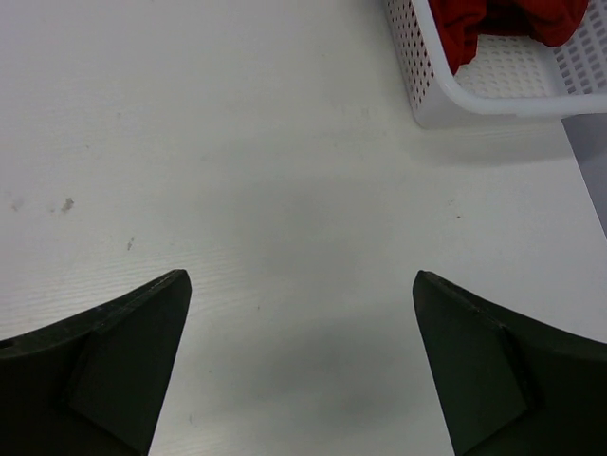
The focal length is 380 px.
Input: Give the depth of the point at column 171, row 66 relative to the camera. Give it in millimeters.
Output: 353
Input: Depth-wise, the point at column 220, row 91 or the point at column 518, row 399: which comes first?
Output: point at column 518, row 399
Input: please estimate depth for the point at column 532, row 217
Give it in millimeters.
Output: 389
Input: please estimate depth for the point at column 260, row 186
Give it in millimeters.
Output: 342
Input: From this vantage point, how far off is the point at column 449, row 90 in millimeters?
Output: 281
